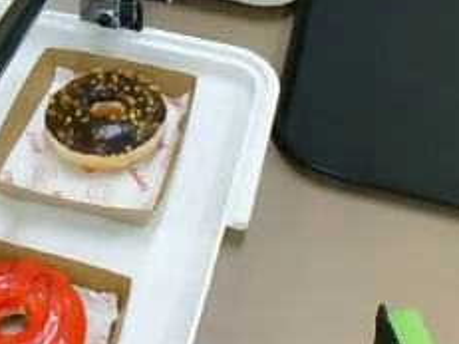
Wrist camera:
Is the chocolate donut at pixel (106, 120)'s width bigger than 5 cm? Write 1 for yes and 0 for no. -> 1
